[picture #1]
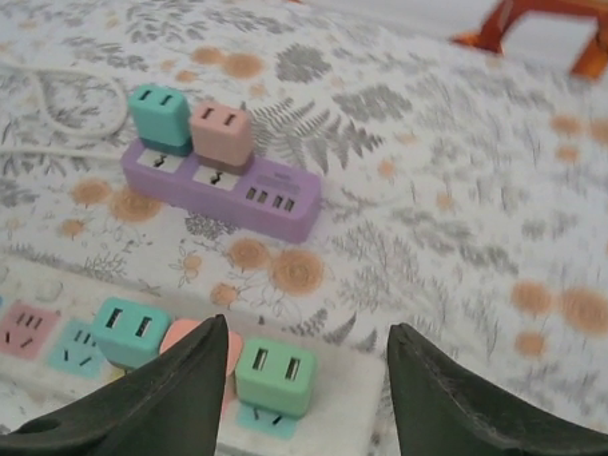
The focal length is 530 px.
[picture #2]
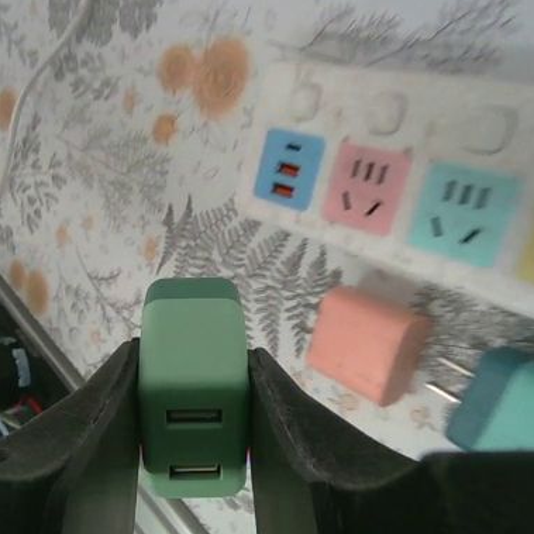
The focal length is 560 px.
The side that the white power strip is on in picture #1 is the left.
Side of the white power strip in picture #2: right.
